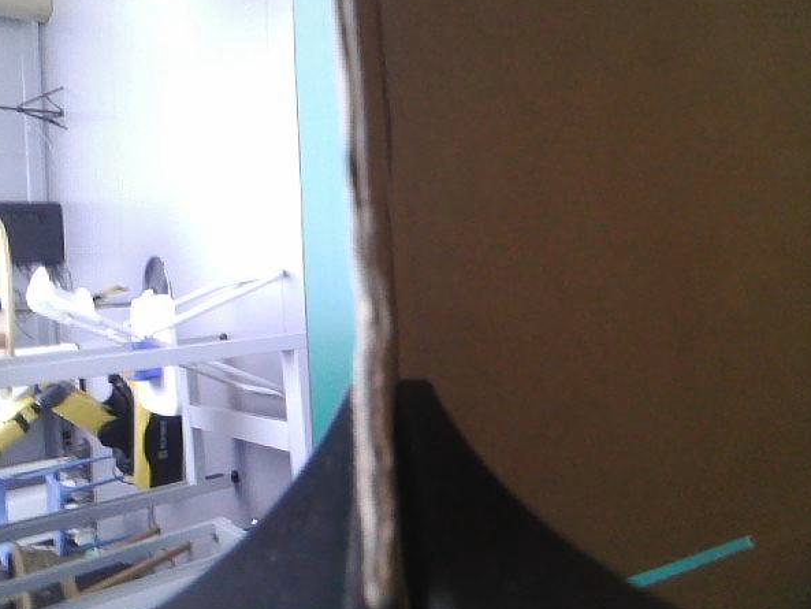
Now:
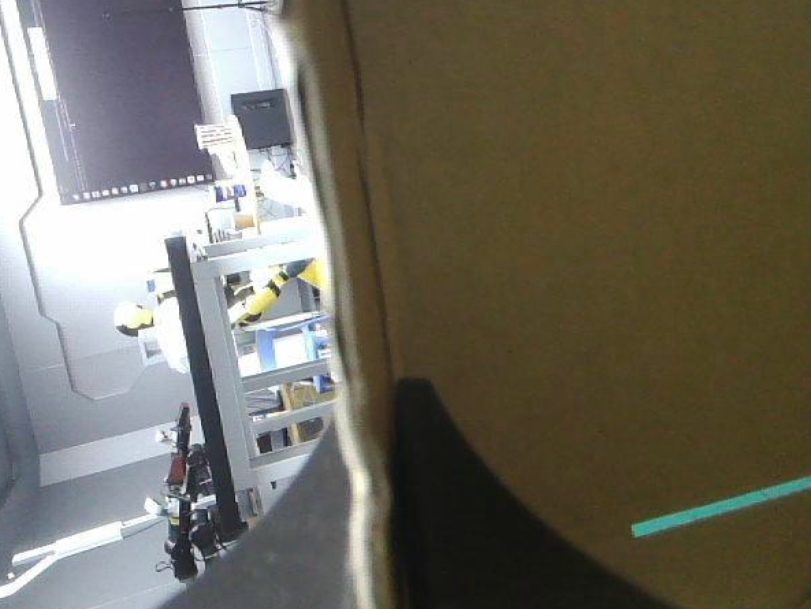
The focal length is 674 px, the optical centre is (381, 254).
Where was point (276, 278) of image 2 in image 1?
[26, 410]
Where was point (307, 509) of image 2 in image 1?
on the gripper
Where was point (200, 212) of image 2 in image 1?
out of view
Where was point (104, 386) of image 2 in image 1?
out of view
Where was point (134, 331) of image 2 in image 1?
out of view
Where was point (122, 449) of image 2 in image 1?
out of view
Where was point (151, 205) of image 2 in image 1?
out of view
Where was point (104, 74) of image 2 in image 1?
out of view
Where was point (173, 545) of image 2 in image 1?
out of view
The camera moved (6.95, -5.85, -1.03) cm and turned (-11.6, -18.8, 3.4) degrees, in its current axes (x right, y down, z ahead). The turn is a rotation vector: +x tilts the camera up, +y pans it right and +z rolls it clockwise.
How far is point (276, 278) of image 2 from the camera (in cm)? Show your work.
Same point in image 1: (26, 410)
Lens distortion: small
Without the rotation = (26, 410) rotated by (11.6, 18.8, -3.4) degrees = (285, 273)
Shift in x = 285 - 276 = 9 px, too small to triangulate
Estimated depth ~ 421.2 cm
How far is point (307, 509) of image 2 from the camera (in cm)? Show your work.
Same point in image 1: it moves with the camera, so can't triangulate
Estimated depth ~ 7.8 cm
